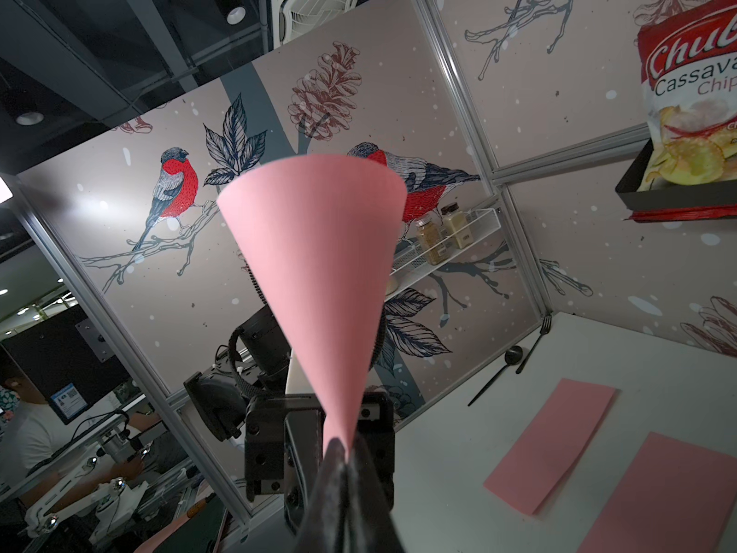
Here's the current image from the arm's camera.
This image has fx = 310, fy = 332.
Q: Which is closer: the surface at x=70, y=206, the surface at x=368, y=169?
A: surface at x=368, y=169
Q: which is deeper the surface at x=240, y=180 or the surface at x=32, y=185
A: surface at x=32, y=185
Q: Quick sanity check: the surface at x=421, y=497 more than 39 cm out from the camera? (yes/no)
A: yes
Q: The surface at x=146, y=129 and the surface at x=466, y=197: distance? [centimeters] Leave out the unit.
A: 83.6
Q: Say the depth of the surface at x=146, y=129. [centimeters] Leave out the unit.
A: 66.8
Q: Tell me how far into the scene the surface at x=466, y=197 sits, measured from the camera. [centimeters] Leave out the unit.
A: 92.4
